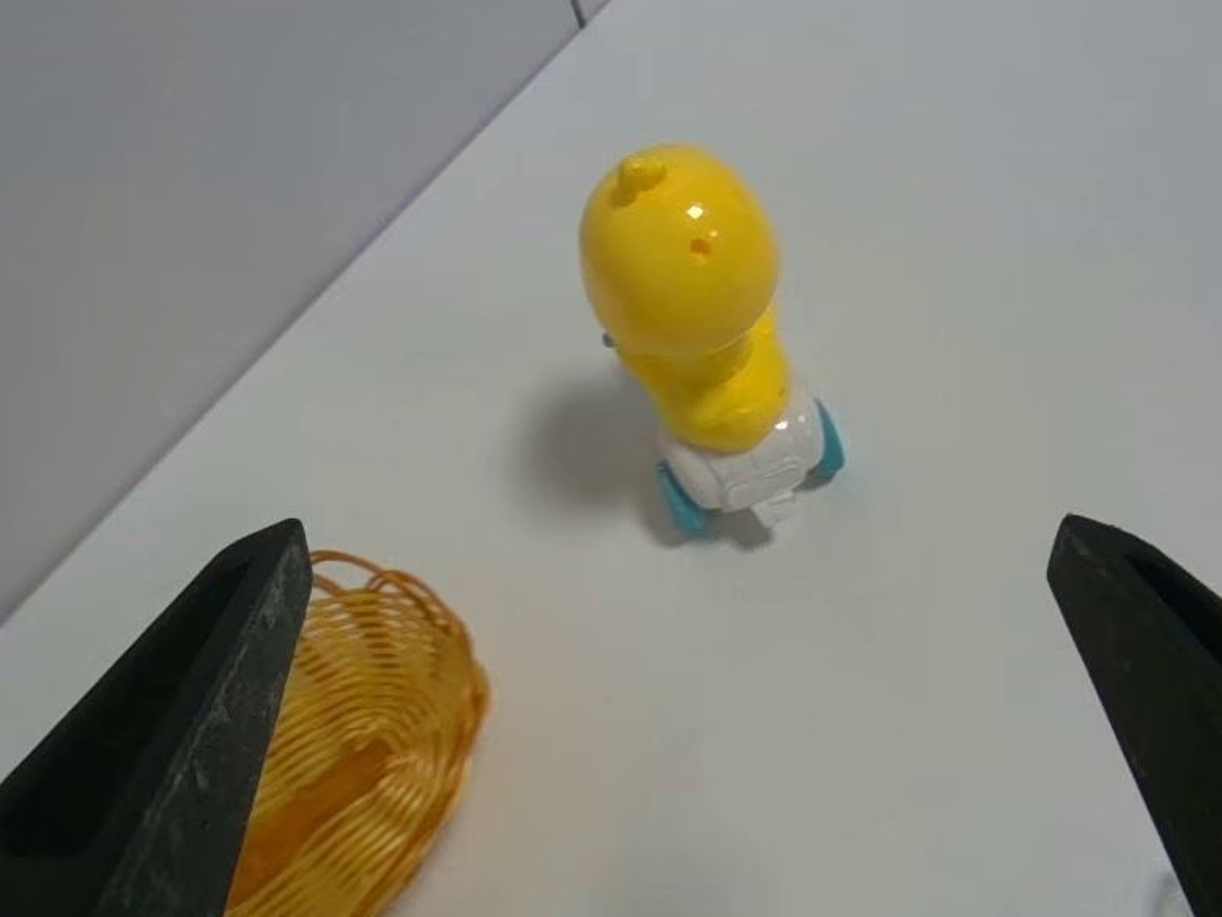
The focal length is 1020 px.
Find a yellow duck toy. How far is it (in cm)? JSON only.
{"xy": [674, 226], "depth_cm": 24.2}
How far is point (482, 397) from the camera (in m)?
0.39
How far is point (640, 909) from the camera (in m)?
0.29
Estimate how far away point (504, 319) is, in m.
0.41
